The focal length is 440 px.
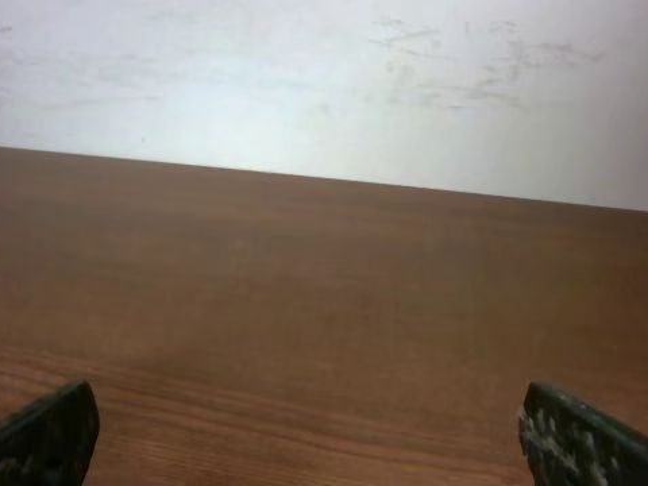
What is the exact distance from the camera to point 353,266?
44.5 centimetres

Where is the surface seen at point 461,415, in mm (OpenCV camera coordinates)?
(93, 117, 300)

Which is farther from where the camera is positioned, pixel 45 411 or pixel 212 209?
pixel 212 209

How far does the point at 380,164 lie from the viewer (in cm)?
61.4

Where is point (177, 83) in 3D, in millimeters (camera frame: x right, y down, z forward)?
(-200, -219, 590)

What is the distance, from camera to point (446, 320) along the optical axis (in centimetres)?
38.3

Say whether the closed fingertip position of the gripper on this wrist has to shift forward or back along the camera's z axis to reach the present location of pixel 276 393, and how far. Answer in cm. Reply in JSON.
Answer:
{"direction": "forward", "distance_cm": 21.1}

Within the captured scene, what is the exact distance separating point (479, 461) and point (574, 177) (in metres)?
0.453

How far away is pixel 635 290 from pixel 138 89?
25.41 inches

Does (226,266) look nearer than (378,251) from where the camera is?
Yes

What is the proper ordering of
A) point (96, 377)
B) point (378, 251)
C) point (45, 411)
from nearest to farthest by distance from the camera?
point (45, 411)
point (96, 377)
point (378, 251)

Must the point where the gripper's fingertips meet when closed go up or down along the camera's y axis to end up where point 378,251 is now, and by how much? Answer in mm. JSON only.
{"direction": "up", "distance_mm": 25}

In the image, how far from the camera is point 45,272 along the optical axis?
410 mm

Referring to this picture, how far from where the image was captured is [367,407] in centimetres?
30.1

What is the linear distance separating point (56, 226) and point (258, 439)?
36.2 centimetres

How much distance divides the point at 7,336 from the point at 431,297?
1.174 ft

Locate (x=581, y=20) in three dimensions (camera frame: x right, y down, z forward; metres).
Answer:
(0.289, -0.250, 0.496)

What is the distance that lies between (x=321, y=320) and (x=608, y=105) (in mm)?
449

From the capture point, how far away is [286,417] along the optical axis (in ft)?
0.951

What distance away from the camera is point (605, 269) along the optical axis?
0.469 meters

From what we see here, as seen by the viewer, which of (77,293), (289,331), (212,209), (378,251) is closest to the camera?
(289,331)

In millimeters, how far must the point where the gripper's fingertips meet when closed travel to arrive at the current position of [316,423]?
210

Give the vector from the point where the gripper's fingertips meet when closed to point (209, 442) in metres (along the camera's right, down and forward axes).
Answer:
(-0.068, 0.090, 0.176)

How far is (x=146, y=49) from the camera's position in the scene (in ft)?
1.875

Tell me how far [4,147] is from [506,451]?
79.5cm

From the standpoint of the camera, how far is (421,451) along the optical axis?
0.903 feet

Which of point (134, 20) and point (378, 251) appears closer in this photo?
point (378, 251)
